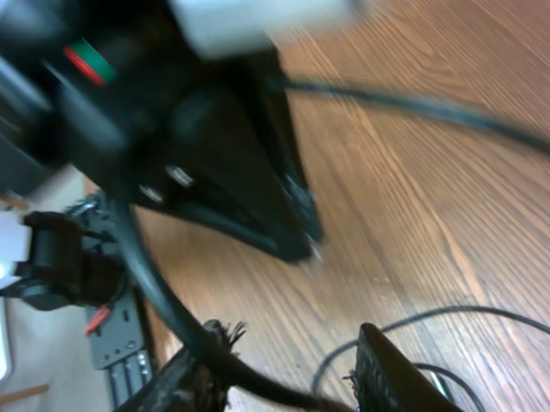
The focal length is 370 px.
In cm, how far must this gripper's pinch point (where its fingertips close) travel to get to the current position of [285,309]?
33.9

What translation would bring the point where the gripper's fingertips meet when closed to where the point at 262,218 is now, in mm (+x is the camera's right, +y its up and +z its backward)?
(-10, 30, -39)

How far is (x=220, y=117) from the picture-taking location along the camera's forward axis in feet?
0.34

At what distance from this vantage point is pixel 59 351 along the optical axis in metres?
1.53

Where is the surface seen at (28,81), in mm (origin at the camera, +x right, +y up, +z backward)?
(-56, 28, -87)

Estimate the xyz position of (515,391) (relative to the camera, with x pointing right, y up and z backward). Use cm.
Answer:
(21.8, -16.9, -32.3)

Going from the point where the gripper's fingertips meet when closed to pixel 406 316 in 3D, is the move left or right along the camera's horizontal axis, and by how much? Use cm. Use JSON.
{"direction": "right", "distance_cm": 13.0}

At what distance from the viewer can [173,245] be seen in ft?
1.66

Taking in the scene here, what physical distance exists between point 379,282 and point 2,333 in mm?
1867

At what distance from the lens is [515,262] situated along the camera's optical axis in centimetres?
35.9

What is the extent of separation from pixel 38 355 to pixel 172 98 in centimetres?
185.1

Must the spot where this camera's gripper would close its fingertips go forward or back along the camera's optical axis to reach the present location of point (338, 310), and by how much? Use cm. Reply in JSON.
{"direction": "forward", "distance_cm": 30.7}

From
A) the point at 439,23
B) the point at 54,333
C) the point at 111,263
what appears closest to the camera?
the point at 111,263

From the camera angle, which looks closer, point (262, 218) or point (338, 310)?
point (262, 218)

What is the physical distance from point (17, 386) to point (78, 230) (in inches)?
61.61

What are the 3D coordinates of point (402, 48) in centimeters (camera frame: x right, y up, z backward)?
(17.7, 21.8, -50.0)

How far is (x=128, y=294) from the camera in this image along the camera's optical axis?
46.6cm

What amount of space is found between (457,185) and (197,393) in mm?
410

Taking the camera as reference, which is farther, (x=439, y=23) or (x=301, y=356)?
(x=439, y=23)

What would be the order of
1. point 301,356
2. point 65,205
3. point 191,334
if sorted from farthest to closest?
point 65,205 > point 301,356 > point 191,334

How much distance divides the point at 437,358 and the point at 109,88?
1.230 feet

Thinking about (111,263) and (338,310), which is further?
(111,263)

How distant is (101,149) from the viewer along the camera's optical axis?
90 millimetres

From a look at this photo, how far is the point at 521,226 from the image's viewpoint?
1.211 feet

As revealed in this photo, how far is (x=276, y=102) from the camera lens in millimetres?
125

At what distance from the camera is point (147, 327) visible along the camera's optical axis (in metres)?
0.46

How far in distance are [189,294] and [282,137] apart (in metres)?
0.38
